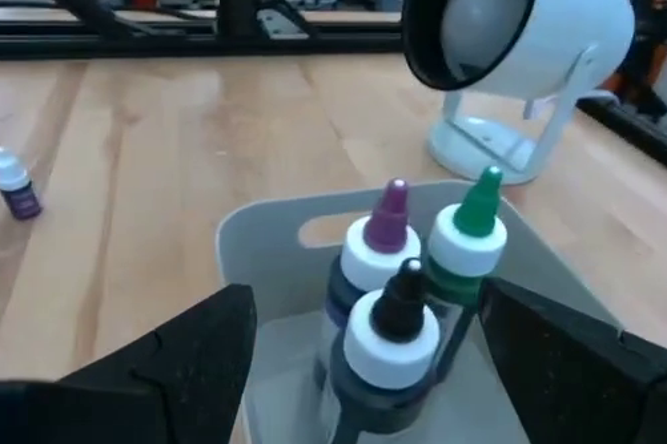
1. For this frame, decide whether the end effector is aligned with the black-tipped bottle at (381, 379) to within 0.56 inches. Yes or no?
no
